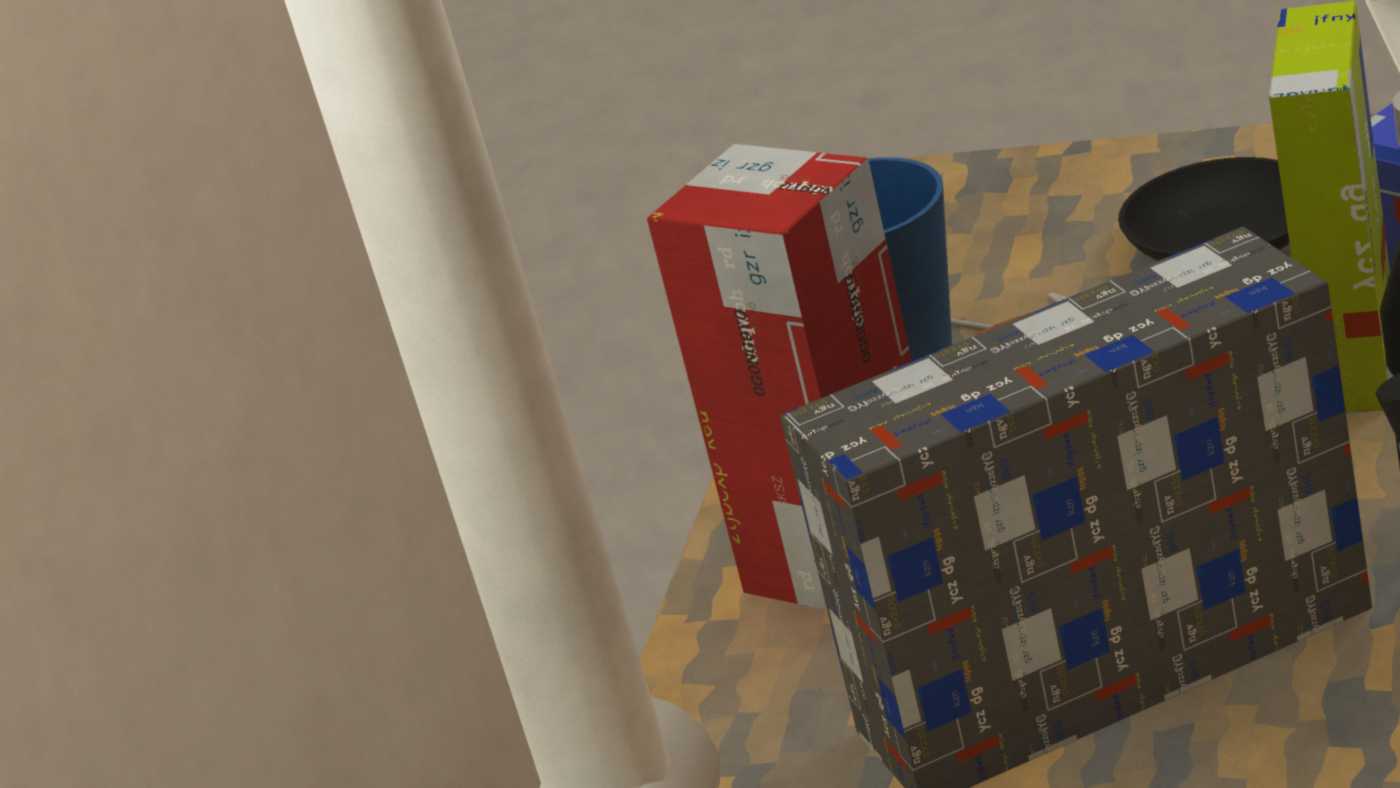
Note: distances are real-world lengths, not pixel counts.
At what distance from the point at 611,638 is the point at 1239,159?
0.715m

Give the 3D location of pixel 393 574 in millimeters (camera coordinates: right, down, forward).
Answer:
(-182, 107, 1824)

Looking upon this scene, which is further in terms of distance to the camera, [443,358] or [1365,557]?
[1365,557]

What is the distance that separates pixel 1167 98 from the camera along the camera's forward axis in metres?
3.735

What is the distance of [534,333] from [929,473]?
264 millimetres

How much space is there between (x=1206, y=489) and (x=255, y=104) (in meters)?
0.661

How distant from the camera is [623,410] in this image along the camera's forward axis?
3.372 m

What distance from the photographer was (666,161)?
3.895 metres

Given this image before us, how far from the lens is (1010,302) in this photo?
5.258 feet

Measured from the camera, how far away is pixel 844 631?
1.266 m

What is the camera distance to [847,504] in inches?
46.79

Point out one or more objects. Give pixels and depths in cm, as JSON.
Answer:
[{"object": "box", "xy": [775, 329], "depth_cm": 131.7}]

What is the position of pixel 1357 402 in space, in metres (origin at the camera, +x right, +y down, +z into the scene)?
(0.307, 0.004, 1.437)

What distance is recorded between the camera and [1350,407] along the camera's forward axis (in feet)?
4.720

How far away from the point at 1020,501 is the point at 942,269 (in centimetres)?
32.2

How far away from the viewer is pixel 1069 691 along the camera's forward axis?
126.1cm

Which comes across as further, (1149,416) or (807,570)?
(807,570)

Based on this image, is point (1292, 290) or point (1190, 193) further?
point (1190, 193)
